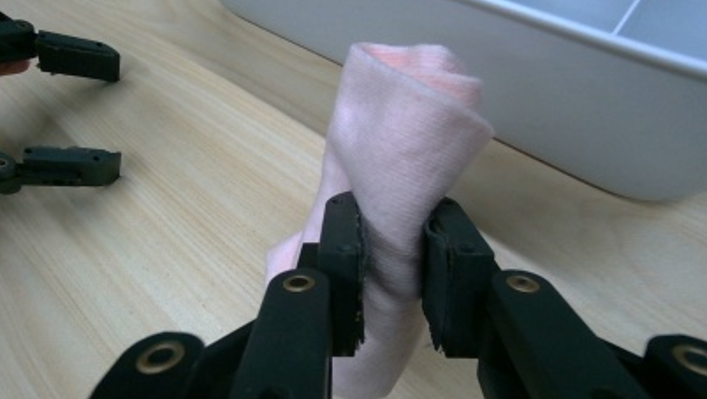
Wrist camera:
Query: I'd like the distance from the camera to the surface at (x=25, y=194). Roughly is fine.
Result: about 0.23 m
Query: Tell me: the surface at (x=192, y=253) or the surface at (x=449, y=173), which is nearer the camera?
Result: the surface at (x=449, y=173)
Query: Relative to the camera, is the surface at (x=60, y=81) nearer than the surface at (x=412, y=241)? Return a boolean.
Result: false
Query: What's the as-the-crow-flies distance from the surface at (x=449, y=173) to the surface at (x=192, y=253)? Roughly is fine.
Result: about 0.15 m
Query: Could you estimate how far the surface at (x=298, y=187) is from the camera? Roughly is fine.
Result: about 0.19 m
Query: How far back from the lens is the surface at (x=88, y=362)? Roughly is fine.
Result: about 0.18 m
